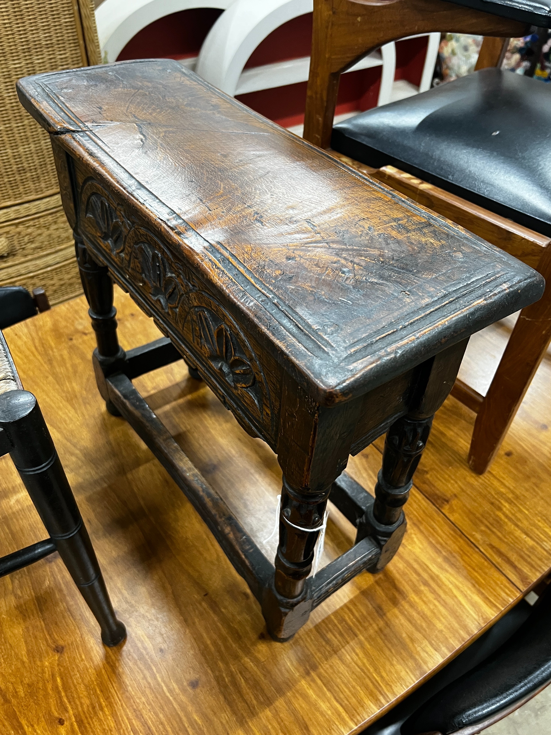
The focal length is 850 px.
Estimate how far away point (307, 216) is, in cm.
80.6
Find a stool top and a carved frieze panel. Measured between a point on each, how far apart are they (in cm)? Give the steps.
Stool top: pixel (282, 225), depth ≈ 79.0 cm
Carved frieze panel: pixel (178, 304), depth ≈ 84.6 cm
Offset in the image plane ≈ 12.5 cm
Depth offset = 84.6 - 79.0 = 5.6 cm
Straight-line distance = √(offset in the image plane² + depth offset²) = √(12.5² + 5.6²) = 13.7 cm
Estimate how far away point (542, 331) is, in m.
1.013
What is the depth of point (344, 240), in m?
0.777
